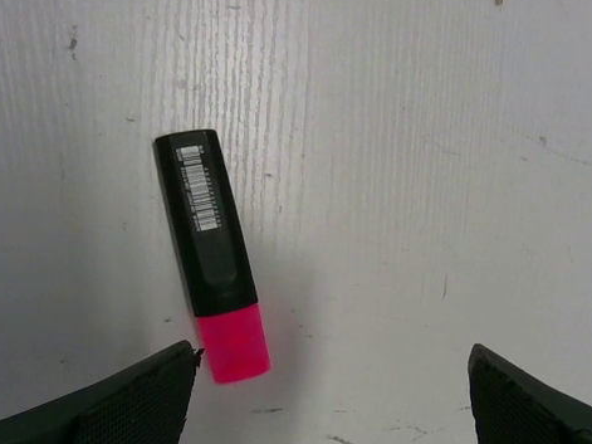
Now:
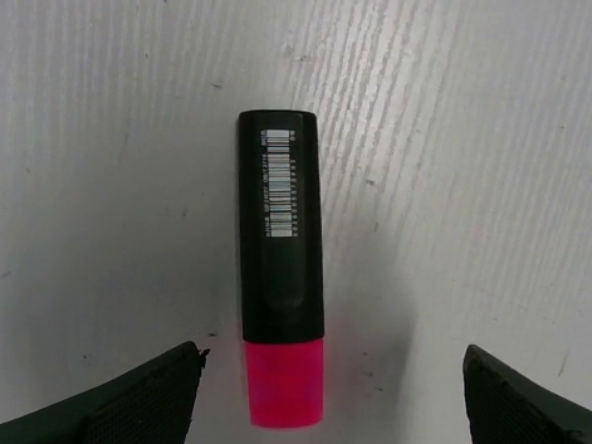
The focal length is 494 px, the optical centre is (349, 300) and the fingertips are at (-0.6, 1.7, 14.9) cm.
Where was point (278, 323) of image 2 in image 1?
[219, 297]
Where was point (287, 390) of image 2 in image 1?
[238, 349]
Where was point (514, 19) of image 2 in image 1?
[351, 33]
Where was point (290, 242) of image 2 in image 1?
[217, 231]
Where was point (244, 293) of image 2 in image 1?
[188, 279]
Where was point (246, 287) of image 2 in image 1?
[189, 274]
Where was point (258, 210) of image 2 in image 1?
[186, 212]
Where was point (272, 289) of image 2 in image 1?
[209, 271]
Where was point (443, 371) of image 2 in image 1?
[358, 312]
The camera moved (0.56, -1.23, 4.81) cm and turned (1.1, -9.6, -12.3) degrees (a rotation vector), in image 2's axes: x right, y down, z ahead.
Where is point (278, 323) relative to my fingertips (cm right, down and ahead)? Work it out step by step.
In image 1: (219, 297)
Lens distortion: small
With the camera's turn undone = (219, 297) rotated by (-1.1, 9.6, 12.3) degrees = (306, 288)
Disparity in y = 288 - 323 = -35 px
Pixels from centre = 288 - 300 = -12 px
Depth = (focal length × move down - pixels from centre × move ahead) / disparity = (494 × (-1.23) - (-12) × 4.81) / (-35) = (-607.62 - (-57.72)) / (-35) = -549.9 / (-35) = 15.7 cm
Right of the camera = (x - centre x) × depth / focal length = (278 - 349) × 15.7 / 494 = -2.3 cm
Down from the camera = (y - centre y) × depth / focal length = (323 - 300) × 15.7 / 494 = 0.7 cm
From the fingertips = (right, down, depth) - fingertips = (-2.3, 0.7, 15.7) - (-0.6, 1.7, 14.9) = (-1.7, -1.0, 0.8) cm
Is that point where the fingertips would close? maybe
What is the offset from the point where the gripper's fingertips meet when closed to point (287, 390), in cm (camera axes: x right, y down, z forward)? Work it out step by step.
In image 1: (238, 349)
Lens distortion: small
With the camera's turn undone = (238, 349) rotated by (-1.1, 9.6, 12.3) degrees = (313, 342)
Disparity in y = 342 - 390 = -48 px
Pixels from centre = 342 - 300 = 42 px
Depth = (focal length × move down - pixels from centre × move ahead) / disparity = (494 × (-1.23) - 42 × 4.81) / (-48) = (-607.62 - 202.02) / (-48) = -809.64 / (-48) = 16.9 cm
Right of the camera = (x - centre x) × depth / focal length = (287 - 349) × 16.9 / 494 = -2.1 cm
Down from the camera = (y - centre y) × depth / focal length = (390 - 300) × 16.9 / 494 = 3.1 cm
From the fingertips = (right, down, depth) - fingertips = (-2.1, 3.1, 16.9) - (-0.6, 1.7, 14.9) = (-1.5, 1.4, 2.0) cm
Is that point where the fingertips would close? no
